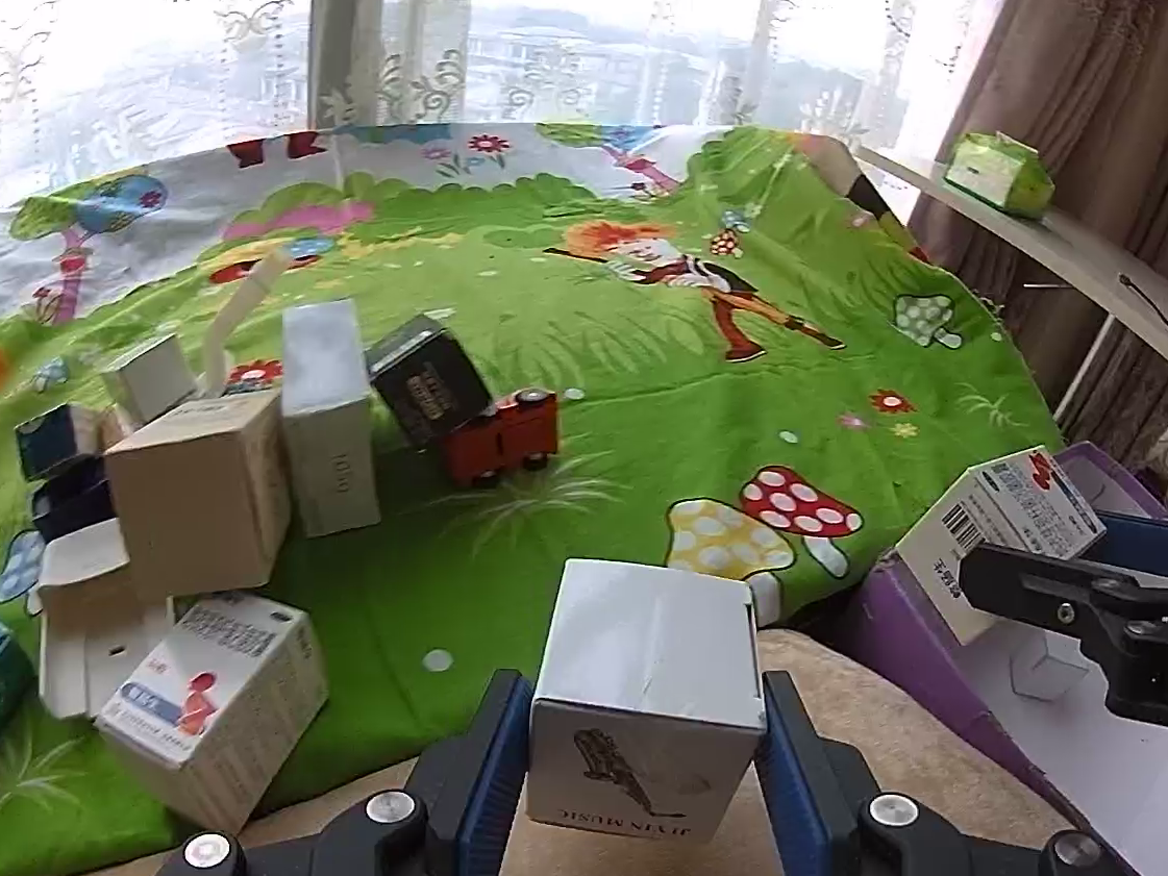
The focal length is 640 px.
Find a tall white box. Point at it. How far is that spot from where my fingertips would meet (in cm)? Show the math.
Where the fingertips would meet: pixel (636, 684), depth ≈ 13.1 cm
Tall white box: pixel (646, 697), depth ≈ 10.2 cm
Forward = object depth − fingertip depth = 10.2 − 13.1 = -2.9 cm
Right of the fingertips ≈ 0.2 cm
Down from the fingertips ≈ -0.5 cm
Distance = √(forward² + right² + down²) = √((-2.9)² + 0.2² + (-0.5)²) = 2.9 cm
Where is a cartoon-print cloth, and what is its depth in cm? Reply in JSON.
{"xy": [767, 381], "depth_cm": 39.4}
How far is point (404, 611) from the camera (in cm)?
23.3
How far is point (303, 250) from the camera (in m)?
0.455
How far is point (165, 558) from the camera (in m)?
0.164
